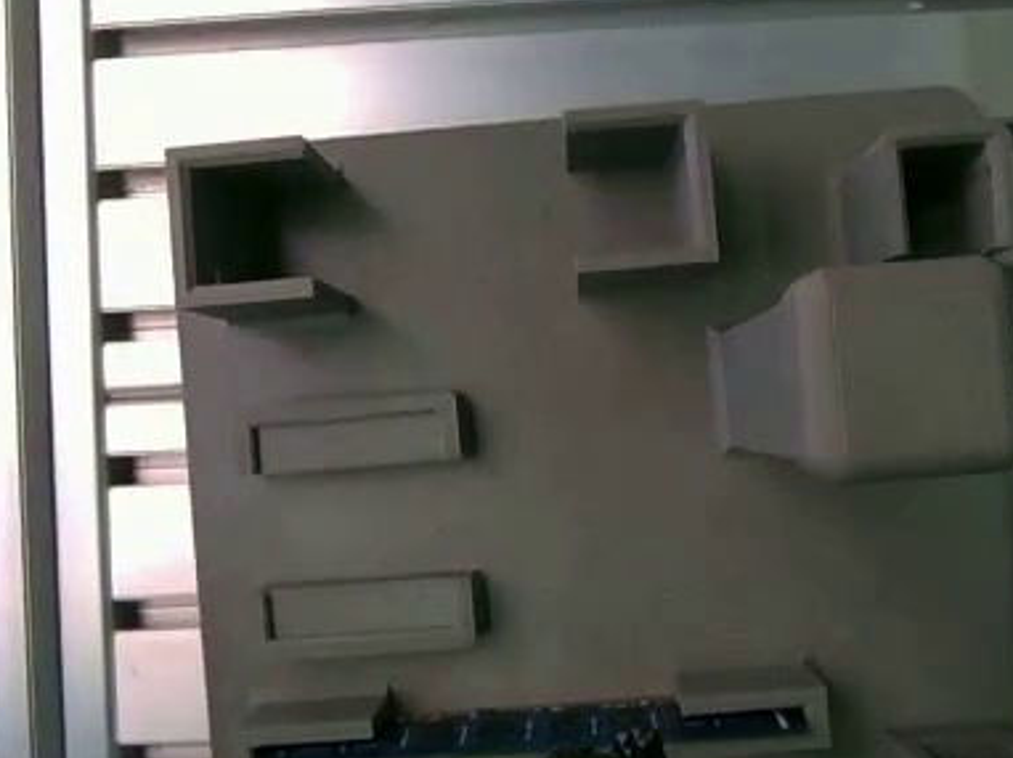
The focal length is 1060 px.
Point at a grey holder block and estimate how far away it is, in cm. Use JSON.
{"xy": [881, 369], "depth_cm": 13.8}
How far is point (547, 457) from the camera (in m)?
0.28
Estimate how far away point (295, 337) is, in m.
0.28
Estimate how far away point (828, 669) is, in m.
0.28
